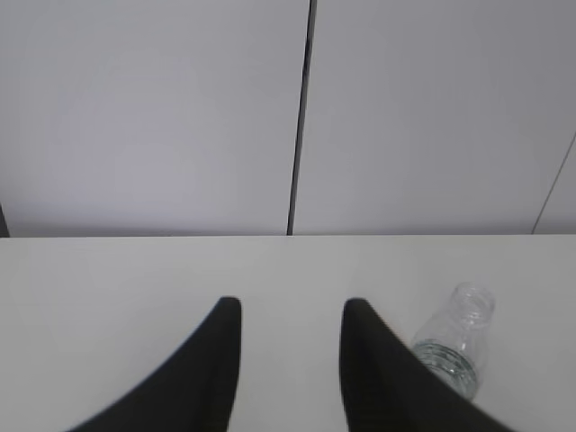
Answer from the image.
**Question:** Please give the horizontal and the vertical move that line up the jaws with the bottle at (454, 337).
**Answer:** right 12.2 cm, then down 14.3 cm

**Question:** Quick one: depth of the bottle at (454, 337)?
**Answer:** 33.4 cm

